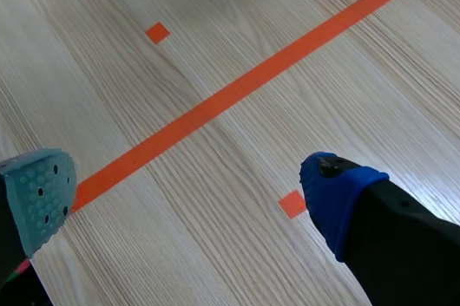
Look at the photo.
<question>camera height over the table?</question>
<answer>292 mm.</answer>
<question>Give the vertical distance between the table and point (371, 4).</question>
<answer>0 mm.</answer>
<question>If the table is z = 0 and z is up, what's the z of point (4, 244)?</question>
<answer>201 mm.</answer>
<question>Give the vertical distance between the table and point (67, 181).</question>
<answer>181 mm.</answer>
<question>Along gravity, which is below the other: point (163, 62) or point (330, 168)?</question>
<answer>Point (163, 62).</answer>
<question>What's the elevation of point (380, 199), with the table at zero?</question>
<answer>211 mm.</answer>
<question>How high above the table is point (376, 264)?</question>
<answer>204 mm.</answer>
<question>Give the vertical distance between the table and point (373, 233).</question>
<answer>207 mm.</answer>
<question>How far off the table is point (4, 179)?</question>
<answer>207 mm.</answer>
